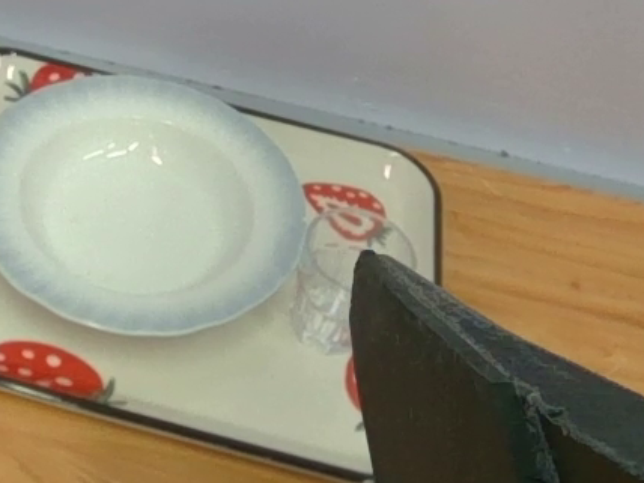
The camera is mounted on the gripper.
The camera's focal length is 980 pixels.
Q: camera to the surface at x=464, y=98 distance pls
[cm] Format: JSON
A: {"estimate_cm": 74.7}
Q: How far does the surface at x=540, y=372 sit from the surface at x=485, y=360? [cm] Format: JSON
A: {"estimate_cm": 0.5}
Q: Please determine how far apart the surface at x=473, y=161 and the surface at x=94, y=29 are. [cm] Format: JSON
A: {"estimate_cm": 30.1}
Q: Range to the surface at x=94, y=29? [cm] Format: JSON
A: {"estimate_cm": 71.2}
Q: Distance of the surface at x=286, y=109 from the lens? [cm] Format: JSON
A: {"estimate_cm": 74.5}
